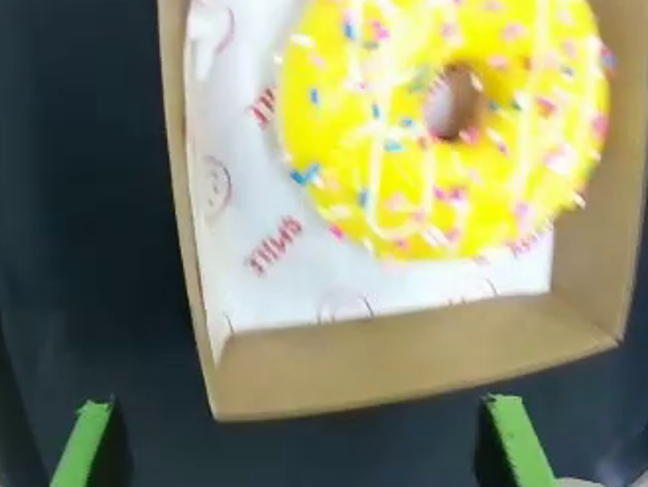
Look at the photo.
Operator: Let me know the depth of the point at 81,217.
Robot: 7.8 inches
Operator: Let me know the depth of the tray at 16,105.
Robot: 7.2 inches
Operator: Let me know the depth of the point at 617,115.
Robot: 7.7 inches
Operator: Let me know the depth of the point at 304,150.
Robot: 6.7 inches
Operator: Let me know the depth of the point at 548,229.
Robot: 9.1 inches
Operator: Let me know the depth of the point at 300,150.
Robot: 6.8 inches
